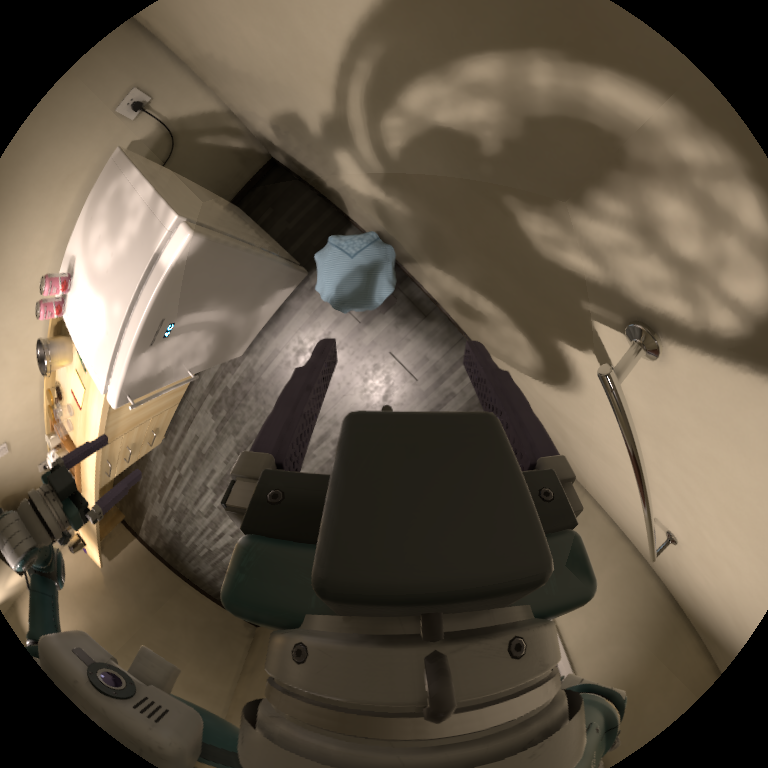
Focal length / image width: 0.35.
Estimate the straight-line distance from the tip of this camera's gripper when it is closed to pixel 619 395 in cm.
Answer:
21.2

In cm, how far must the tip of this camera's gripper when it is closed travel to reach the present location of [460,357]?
116.1

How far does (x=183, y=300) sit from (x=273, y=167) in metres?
1.067

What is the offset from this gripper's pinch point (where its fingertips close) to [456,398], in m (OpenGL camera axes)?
(0.355, -0.094, -1.155)

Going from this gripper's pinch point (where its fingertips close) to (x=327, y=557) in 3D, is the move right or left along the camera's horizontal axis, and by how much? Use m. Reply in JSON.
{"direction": "left", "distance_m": 0.017}

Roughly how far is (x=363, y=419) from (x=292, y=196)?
145.2 cm

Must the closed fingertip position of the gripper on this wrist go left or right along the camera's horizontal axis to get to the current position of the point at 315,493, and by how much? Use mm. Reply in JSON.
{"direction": "left", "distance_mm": 27}

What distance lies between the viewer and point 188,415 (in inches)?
55.09

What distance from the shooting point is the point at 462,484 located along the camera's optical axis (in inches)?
1.42

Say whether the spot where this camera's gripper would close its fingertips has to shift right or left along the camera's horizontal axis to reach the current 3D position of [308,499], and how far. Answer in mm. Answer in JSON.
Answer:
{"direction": "left", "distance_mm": 28}

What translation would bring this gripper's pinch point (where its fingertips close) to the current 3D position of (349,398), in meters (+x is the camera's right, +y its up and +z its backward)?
(-0.183, -0.094, -1.168)

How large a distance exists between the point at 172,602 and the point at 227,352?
3248 mm

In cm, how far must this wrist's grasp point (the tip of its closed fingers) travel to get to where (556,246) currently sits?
21.2

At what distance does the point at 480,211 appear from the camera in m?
0.280

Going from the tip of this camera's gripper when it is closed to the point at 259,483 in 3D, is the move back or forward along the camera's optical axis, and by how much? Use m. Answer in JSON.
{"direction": "back", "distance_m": 0.107}

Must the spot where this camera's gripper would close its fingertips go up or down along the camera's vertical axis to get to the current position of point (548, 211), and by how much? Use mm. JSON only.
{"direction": "up", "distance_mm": 139}

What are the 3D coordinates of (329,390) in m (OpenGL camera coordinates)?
(-0.273, -0.033, -1.327)

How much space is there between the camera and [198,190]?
0.619 m

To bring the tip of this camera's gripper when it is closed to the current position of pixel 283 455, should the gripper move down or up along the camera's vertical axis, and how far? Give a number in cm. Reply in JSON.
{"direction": "down", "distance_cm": 4.5}

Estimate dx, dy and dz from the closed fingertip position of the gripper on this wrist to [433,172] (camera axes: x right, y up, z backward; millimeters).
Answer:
(55, 260, -109)
